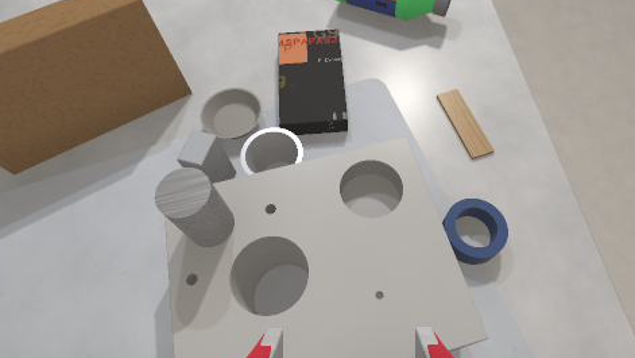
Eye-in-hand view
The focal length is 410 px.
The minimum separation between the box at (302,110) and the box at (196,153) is 5.2cm.
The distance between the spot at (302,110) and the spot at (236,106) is 7.0cm.
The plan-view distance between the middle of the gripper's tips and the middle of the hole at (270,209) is 10.6cm.
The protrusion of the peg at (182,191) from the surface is 5.1cm.
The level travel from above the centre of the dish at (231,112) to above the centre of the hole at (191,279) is 16.2cm.
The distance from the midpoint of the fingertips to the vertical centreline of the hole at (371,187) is 10.9cm.
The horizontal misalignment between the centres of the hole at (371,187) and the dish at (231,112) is 15.8cm.
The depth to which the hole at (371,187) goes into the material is 2.2cm.
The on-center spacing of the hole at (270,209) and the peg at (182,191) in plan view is 3.9cm.
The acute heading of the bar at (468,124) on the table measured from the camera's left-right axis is 73 deg.
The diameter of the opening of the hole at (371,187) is 4.3cm.
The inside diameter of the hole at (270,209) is 0.7cm.
